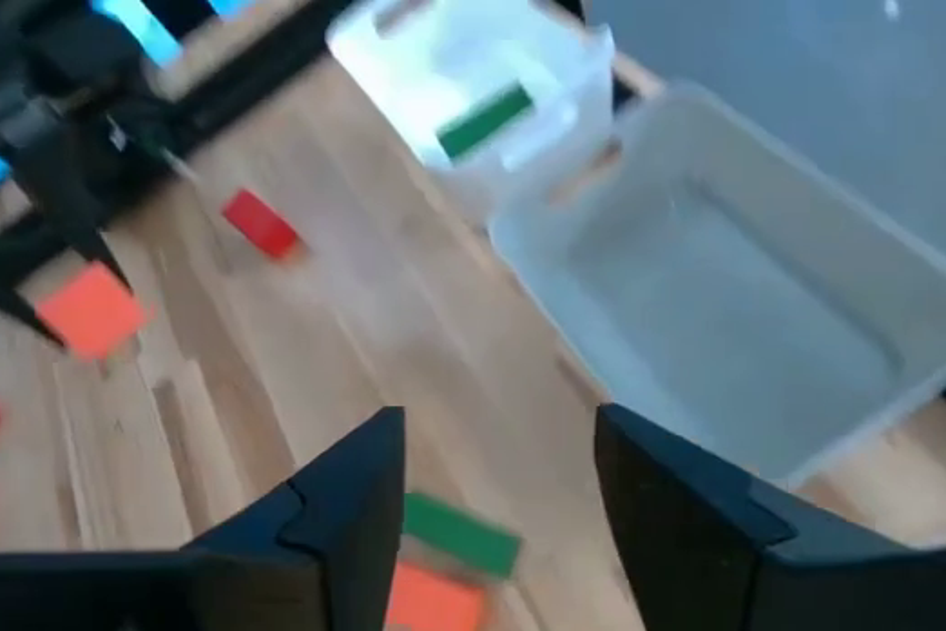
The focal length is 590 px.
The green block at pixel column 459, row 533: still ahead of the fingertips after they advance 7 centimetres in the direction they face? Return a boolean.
True
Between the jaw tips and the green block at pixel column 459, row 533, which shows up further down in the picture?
In the picture, the green block at pixel column 459, row 533 appears further down.
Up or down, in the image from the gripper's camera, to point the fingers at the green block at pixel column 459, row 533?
Down from the camera's view.
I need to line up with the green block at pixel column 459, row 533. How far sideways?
It's 0.5 centimetres to the left.
